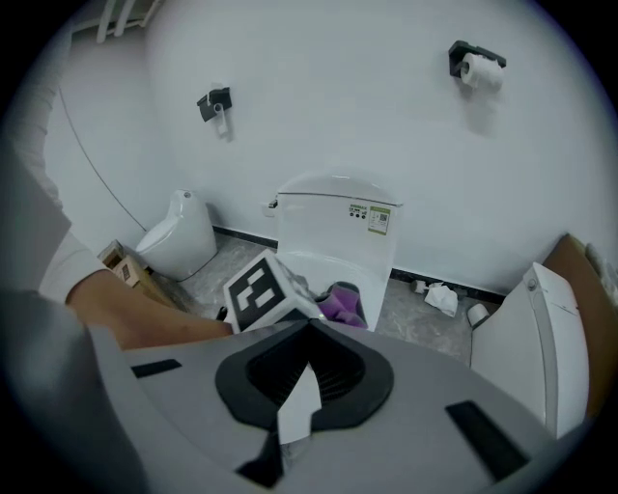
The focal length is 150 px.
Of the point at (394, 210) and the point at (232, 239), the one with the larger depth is the point at (232, 239).
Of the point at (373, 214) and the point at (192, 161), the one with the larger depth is the point at (192, 161).
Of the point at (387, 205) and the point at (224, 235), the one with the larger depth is the point at (224, 235).
